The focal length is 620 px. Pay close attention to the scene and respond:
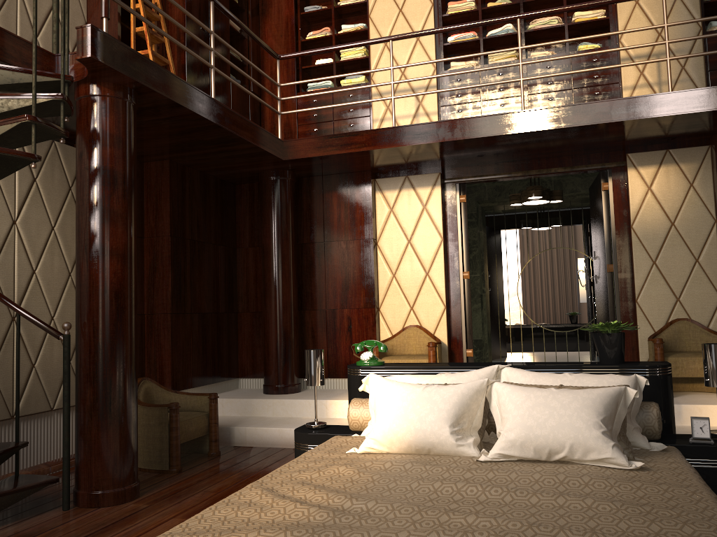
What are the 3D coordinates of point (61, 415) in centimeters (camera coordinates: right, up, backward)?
(-194, -97, -407)

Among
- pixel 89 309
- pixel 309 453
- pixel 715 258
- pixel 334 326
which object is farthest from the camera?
pixel 334 326

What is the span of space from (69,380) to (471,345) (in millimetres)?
3331

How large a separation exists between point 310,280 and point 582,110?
105 inches

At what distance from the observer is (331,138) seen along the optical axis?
4.94 m

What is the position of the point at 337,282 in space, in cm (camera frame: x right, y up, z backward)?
(-18, -13, -553)

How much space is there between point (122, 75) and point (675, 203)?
13.3 feet

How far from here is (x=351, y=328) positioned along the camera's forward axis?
5.47m

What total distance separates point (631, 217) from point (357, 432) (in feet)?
10.3

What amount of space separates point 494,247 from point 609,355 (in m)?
4.27

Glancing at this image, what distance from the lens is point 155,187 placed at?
493cm

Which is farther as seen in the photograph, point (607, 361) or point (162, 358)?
point (162, 358)

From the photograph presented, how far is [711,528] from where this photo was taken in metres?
1.51

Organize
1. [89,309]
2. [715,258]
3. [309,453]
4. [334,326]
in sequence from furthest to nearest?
[334,326]
[715,258]
[89,309]
[309,453]

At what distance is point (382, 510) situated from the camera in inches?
67.2

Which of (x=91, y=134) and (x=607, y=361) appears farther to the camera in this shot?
(x=91, y=134)

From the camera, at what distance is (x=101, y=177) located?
3.26m

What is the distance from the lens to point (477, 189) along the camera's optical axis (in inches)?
271

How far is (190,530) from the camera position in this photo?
1625 mm

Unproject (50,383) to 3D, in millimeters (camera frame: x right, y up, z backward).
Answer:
(-1966, -736, -3967)

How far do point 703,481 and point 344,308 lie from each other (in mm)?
3758

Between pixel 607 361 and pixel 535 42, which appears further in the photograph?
pixel 535 42

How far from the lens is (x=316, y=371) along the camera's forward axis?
3104 millimetres
